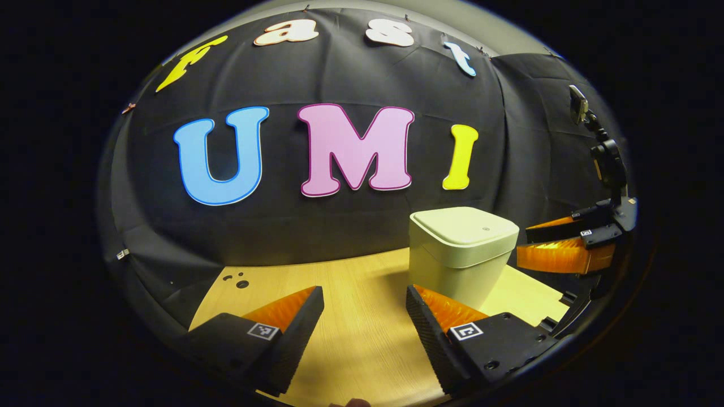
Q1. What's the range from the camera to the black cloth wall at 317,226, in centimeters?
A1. About 56.2 cm.

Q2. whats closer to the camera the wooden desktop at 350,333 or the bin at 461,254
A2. The bin, by the look of it.

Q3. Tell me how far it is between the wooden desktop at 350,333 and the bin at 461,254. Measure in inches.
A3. Just about 12.7 in.

